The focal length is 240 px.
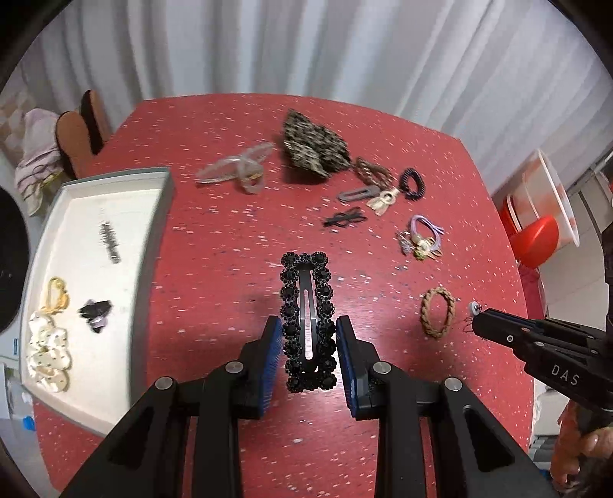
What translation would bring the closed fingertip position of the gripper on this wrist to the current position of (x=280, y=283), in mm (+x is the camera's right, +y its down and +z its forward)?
(-27, -14, 96)

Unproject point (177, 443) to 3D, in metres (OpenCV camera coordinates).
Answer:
(-0.042, 0.057, 0.050)

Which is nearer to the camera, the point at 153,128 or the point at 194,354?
the point at 194,354

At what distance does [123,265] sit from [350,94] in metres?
0.648

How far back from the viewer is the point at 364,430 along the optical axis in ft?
0.585

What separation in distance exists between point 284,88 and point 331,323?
25.24 inches

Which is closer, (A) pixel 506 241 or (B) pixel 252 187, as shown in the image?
(B) pixel 252 187

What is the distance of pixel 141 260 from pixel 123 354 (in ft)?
0.316

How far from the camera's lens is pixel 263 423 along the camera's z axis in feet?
0.557

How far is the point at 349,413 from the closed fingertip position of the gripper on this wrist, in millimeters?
124

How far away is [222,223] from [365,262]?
162 mm

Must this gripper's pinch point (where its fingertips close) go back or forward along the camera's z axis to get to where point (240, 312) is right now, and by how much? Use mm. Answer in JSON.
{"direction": "forward", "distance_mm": 78}

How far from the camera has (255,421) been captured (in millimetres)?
169

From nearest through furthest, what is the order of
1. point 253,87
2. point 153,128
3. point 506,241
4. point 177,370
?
point 177,370 → point 153,128 → point 506,241 → point 253,87

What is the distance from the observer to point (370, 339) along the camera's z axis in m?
0.217

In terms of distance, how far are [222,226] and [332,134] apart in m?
0.182

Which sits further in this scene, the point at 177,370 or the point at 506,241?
the point at 506,241

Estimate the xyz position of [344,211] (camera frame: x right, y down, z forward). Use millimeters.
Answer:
(42, -60, 276)

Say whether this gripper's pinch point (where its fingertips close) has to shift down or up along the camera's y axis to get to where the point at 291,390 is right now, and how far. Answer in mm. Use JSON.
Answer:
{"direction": "down", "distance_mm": 34}

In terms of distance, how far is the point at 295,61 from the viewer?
1.428ft

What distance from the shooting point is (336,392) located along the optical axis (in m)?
0.192

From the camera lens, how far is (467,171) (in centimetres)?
38.9

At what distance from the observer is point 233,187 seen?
0.266m

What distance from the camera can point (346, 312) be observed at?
0.225 m

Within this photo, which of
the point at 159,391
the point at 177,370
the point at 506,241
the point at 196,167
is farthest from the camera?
the point at 506,241

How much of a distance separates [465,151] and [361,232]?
42.1 centimetres

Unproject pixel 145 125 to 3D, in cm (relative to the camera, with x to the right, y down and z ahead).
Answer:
(-29.7, -24.8, 30.0)
